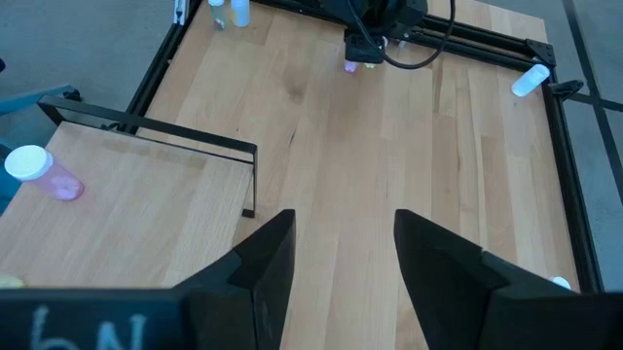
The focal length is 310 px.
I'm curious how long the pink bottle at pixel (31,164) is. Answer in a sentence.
The longest measurement of the pink bottle at pixel (31,164) is around 63 millimetres.
